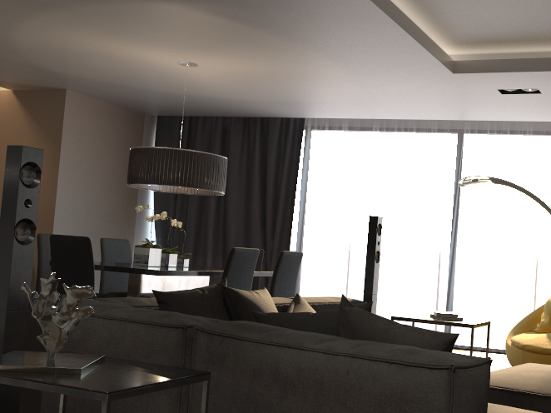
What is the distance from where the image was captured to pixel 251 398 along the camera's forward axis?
2.41 metres

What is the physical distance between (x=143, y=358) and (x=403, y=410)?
1107 millimetres

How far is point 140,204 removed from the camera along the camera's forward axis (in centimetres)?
945

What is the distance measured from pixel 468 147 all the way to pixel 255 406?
6287 millimetres

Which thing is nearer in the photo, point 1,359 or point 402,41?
point 1,359

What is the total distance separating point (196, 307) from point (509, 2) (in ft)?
9.22

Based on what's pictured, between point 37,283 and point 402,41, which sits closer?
point 402,41

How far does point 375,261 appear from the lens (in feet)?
17.7

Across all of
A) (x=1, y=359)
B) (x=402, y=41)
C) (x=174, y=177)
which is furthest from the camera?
(x=174, y=177)

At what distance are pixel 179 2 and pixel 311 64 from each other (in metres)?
1.49

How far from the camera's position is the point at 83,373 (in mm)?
2286

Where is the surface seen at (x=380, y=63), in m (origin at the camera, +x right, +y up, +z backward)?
(0.83, 1.14, -5.79)

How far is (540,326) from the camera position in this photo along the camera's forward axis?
19.3 ft

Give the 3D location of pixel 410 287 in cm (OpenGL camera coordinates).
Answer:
(154, -93, -825)

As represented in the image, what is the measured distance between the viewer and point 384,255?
8.43m

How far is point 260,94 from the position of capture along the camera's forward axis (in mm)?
7478

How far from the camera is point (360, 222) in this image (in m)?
8.63

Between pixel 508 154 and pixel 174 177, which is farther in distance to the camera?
pixel 508 154

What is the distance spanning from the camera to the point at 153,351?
2.77 meters

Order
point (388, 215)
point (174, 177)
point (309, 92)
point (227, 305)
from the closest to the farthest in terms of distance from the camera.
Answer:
point (227, 305)
point (174, 177)
point (309, 92)
point (388, 215)

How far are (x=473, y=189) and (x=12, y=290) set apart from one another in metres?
6.18

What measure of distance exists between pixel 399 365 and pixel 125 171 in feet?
24.3

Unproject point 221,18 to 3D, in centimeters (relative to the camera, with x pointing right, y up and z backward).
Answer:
(-35, 127, -513)
